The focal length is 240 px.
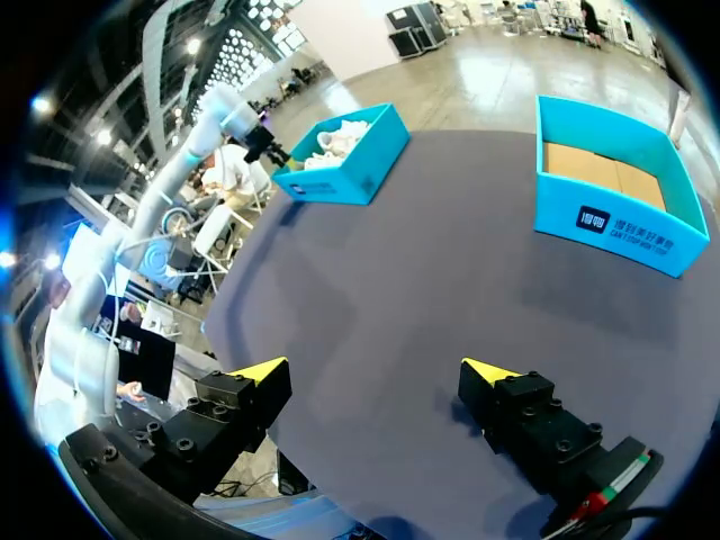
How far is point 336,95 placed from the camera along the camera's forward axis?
3.963 metres

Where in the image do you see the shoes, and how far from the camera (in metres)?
(336,142), 0.673 metres

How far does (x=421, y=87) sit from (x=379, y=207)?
3.322 m

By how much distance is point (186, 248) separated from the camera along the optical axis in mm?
1962

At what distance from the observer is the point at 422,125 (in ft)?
6.802

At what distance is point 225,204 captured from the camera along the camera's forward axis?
2023mm

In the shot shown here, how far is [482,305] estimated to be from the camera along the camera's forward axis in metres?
0.364

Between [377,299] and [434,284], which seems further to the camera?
[377,299]

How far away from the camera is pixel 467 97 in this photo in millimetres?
2019

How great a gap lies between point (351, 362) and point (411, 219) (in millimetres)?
327

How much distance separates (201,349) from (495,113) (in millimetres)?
4398

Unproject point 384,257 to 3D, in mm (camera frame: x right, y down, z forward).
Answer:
(17, -42, 503)

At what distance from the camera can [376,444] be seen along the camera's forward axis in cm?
33.6

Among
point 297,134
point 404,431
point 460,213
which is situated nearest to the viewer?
point 404,431

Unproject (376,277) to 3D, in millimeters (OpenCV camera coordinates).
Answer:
(1, 1, 490)

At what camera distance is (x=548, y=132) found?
0.382 metres

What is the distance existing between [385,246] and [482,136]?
1.383 feet

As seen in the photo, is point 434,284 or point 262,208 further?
point 262,208
